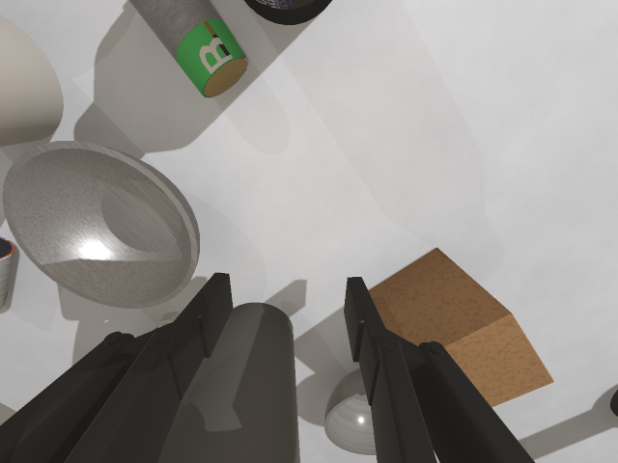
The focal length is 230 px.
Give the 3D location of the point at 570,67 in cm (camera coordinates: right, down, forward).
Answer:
(12.8, -8.0, 11.1)

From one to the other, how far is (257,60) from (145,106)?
0.205ft

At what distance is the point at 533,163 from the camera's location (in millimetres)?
129

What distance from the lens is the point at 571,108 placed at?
118 mm

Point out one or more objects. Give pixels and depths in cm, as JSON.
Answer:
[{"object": "box", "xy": [461, 326], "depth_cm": 10.4}, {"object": "battery", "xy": [196, 41], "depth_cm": 8.6}, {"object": "cup", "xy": [241, 395], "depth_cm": 10.2}, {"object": "bowl", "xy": [101, 223], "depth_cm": 13.7}]

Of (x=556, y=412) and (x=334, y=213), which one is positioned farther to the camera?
(x=556, y=412)

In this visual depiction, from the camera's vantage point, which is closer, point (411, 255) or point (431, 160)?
point (431, 160)

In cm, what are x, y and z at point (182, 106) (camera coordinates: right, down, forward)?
(-6.5, -6.4, 11.7)

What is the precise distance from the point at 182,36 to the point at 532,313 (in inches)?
10.63

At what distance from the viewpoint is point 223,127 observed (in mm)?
121

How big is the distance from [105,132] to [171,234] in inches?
2.48

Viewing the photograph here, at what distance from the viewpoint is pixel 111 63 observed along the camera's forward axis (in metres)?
0.110

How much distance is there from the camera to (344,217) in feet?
0.465

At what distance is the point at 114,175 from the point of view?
124 mm

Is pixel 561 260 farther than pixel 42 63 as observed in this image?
Yes

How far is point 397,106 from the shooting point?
11.8 centimetres

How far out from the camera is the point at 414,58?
11.0cm

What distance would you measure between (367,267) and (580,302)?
16.4cm
